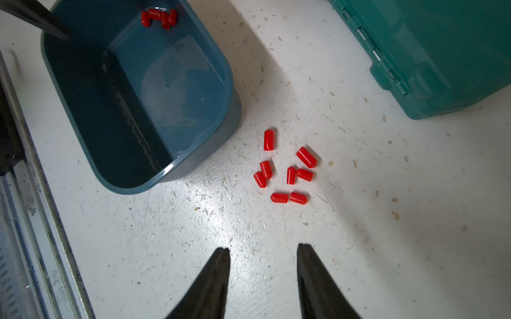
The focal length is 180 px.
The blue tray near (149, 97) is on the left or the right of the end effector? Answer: Left, I think.
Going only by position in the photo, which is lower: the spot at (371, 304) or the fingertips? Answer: The spot at (371, 304) is lower in the photo.
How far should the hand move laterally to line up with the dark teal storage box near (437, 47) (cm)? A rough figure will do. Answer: Approximately 14 centimetres right.
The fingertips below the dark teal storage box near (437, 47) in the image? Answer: Yes.
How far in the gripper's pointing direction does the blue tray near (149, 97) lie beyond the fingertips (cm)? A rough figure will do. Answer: The blue tray near (149, 97) is 19 centimetres ahead.
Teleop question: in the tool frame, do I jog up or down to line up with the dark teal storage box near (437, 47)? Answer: Go up.
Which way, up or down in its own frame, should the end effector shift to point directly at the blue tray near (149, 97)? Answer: It's up in the gripper's frame.
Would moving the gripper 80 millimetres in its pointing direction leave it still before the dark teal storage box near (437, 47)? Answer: Yes
